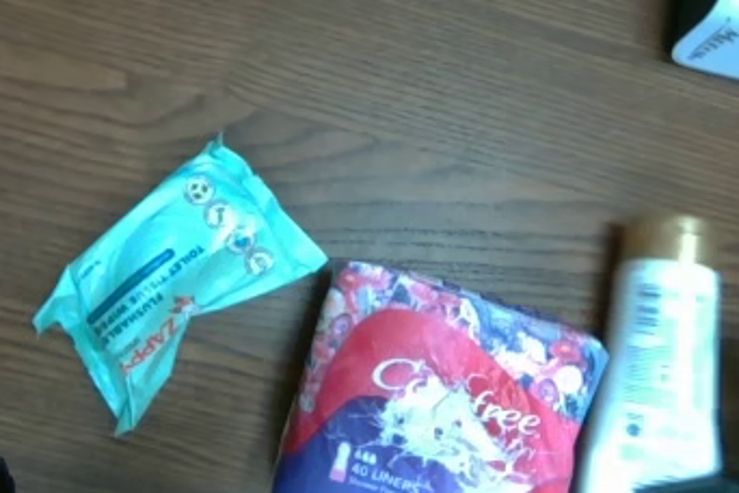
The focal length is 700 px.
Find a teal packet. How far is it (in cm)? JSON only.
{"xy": [206, 245], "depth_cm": 33.0}
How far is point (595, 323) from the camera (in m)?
0.387
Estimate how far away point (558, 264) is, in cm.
38.6
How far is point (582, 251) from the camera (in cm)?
38.9
